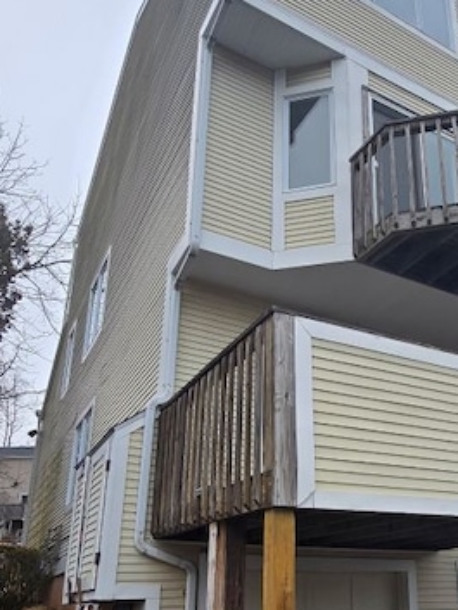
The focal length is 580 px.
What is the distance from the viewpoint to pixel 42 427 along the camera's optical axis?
1851 cm

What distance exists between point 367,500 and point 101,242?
37.9 feet

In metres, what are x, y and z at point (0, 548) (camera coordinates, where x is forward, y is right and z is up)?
(8.93, -3.36, -3.74)

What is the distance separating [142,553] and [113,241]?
25.9 ft

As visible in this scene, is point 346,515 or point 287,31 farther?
point 287,31

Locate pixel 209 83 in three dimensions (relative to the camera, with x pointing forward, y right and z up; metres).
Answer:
(8.50, -0.14, 2.82)

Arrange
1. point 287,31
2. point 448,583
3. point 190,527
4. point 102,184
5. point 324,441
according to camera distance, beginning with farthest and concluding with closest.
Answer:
point 102,184, point 287,31, point 448,583, point 190,527, point 324,441

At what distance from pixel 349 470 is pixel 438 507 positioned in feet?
2.87

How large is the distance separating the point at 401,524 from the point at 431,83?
7478mm

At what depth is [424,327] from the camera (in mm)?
8370

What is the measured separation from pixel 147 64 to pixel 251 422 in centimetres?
1035

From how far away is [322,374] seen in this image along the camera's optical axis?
4180mm

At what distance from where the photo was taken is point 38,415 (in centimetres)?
1940

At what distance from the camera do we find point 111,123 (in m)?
16.0

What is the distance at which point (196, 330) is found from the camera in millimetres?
7430

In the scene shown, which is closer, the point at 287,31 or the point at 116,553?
the point at 116,553

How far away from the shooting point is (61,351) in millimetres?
17713

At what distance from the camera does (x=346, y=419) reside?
4.11m

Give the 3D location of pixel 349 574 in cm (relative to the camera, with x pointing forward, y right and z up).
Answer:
(681, 154, -347)

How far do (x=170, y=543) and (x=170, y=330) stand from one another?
252 cm

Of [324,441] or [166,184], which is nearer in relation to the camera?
[324,441]

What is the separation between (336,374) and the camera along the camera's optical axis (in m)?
4.24

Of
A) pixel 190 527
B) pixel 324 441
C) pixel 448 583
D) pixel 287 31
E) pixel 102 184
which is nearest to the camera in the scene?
pixel 324 441
